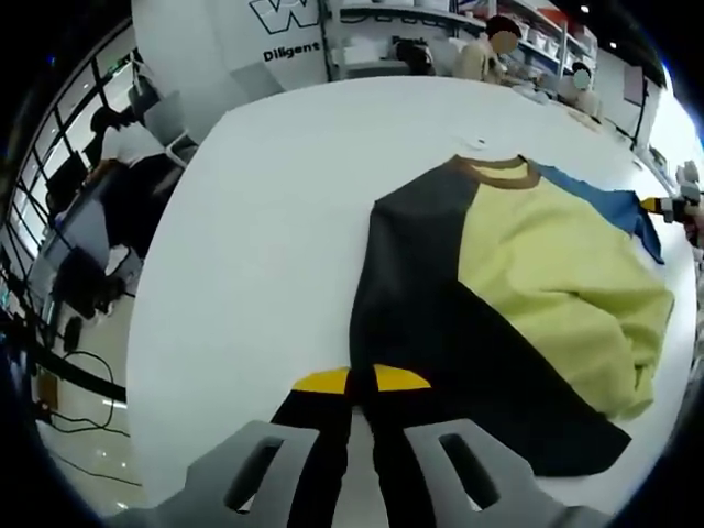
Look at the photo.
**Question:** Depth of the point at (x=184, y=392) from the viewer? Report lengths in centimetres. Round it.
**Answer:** 12

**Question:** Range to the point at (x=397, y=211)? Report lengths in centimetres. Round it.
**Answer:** 19

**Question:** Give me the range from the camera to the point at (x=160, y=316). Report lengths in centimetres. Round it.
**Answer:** 15

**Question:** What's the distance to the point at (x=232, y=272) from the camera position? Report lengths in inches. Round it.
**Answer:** 7

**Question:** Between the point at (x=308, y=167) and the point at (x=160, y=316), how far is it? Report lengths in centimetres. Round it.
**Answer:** 23

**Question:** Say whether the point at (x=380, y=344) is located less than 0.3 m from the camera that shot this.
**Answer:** yes

